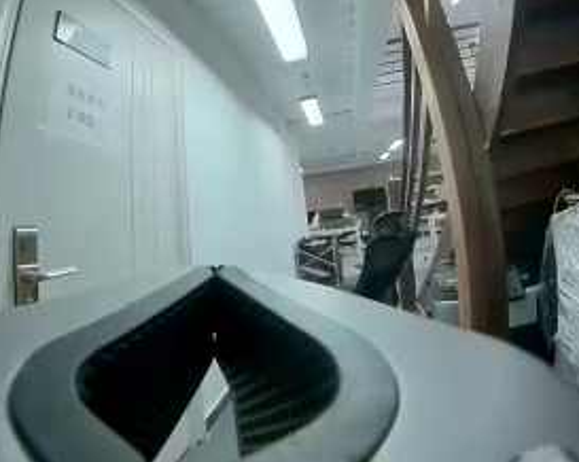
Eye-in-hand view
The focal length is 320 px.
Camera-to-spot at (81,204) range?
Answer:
34.1in
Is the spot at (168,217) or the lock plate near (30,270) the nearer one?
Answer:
the lock plate near (30,270)
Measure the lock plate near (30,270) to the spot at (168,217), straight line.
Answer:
28.3in
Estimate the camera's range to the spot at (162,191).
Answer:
51.6in
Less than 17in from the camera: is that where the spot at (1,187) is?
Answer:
nope
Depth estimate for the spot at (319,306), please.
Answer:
3.7in
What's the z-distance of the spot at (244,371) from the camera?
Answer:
4.1in
